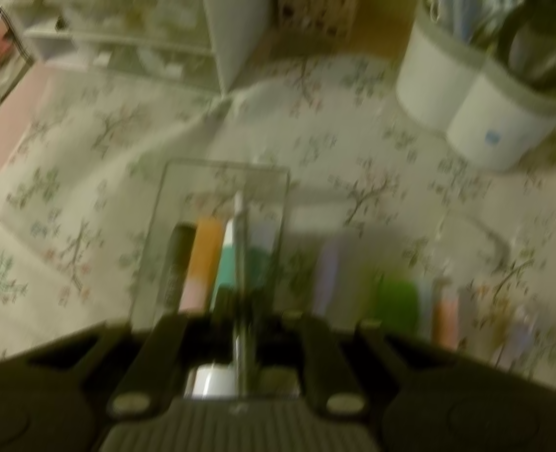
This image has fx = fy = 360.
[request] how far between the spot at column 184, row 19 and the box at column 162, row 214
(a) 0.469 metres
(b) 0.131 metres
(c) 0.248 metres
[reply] (b)
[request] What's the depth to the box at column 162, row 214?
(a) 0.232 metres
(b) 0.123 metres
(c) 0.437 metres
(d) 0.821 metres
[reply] (a)
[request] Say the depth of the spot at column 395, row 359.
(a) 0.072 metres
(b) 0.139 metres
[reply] (a)
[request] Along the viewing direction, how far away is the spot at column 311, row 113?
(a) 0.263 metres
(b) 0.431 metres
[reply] (a)
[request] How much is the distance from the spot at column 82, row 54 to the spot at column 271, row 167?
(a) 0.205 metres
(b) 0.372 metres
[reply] (a)
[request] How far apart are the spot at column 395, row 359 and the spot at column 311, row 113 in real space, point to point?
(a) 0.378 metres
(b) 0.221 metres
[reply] (b)
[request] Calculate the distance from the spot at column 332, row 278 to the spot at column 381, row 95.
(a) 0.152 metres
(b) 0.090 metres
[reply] (a)
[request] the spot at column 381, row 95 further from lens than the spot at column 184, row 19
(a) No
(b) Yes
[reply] (b)
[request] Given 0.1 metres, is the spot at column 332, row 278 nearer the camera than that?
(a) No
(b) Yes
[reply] (a)
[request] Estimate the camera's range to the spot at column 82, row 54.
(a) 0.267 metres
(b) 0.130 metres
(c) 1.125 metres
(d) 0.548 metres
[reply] (a)
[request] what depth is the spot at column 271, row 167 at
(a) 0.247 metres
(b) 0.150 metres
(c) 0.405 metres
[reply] (a)
